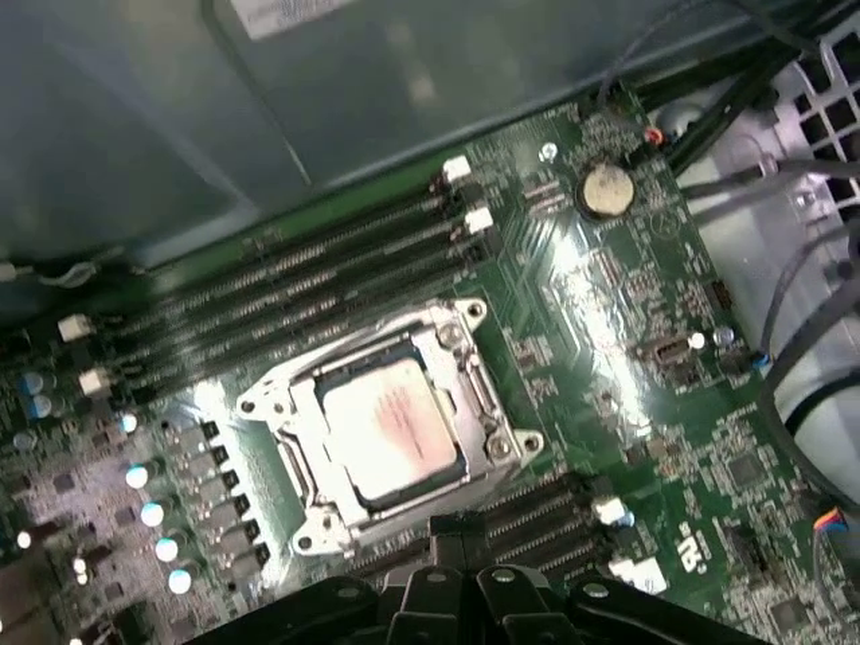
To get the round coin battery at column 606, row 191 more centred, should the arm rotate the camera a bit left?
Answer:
no
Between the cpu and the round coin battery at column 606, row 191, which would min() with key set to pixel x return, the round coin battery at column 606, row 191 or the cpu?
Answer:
the cpu
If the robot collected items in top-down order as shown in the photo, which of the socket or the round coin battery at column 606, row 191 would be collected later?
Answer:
the socket
